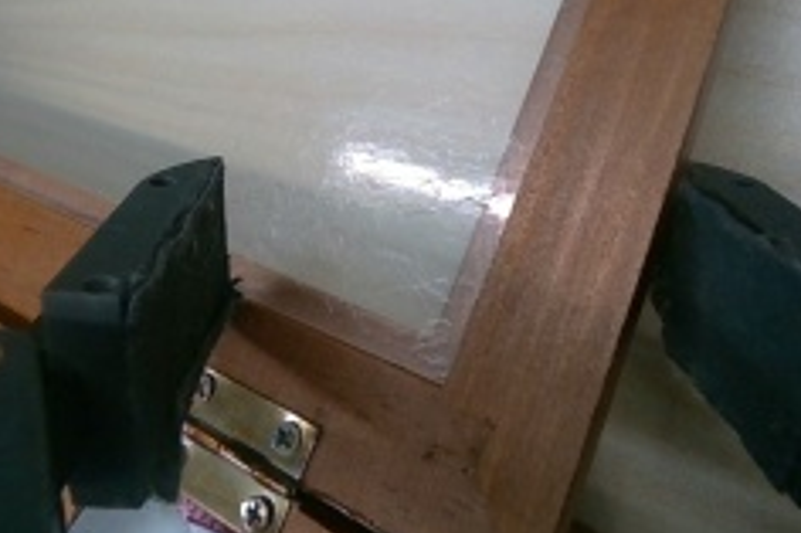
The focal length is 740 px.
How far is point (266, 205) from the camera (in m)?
0.167
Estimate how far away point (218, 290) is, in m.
0.090
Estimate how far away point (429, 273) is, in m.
0.144
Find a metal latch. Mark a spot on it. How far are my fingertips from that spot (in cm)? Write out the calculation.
Where the fingertips would meet: at (437, 202), depth ≈ 11.2 cm
Metal latch: at (252, 439), depth ≈ 9.6 cm
Ahead = object depth - fingertip depth = 9.6 - 11.2 = -1.6 cm
Right of the fingertips ≈ -2.5 cm
Down from the fingertips ≈ 3.0 cm
Straight-line distance = sqrt(ahead^2 + right^2 + down^2) = sqrt((-1.6)^2 + (-2.5)^2 + 3.0^2) = 4.2 cm
